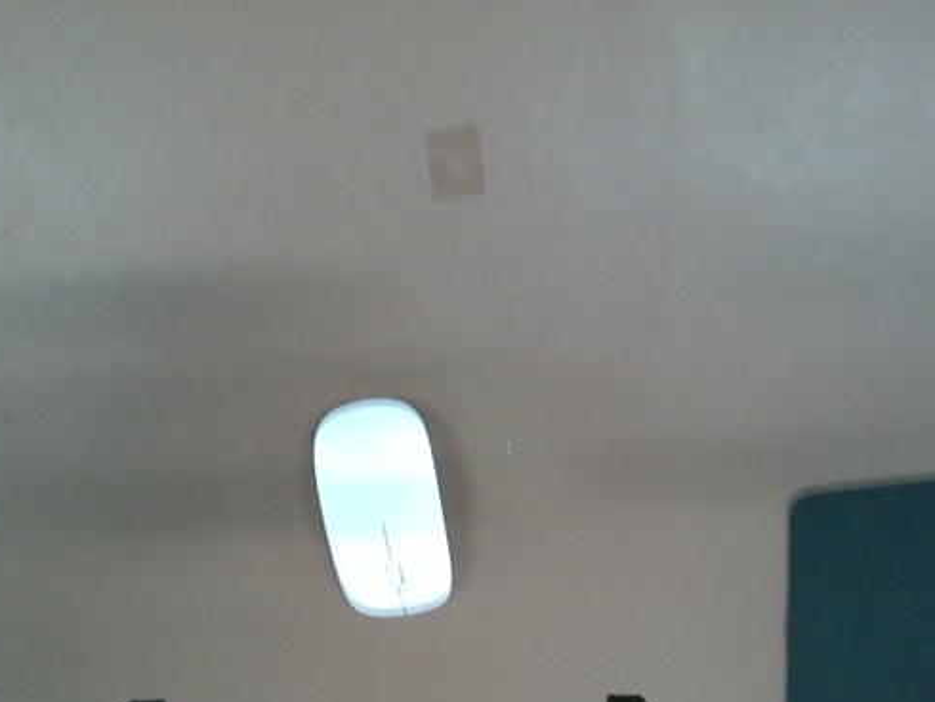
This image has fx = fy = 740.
Teleop here, how wide is the mouse @ <382, 508> so I can set the jaws?
=> 6.0 centimeters.
How far does the mouse @ <382, 508> extend at its longest?
=> 11.5 centimeters.
What's the z-distance of the mouse @ <382, 508> from the camera?
=> 36.1 centimeters.
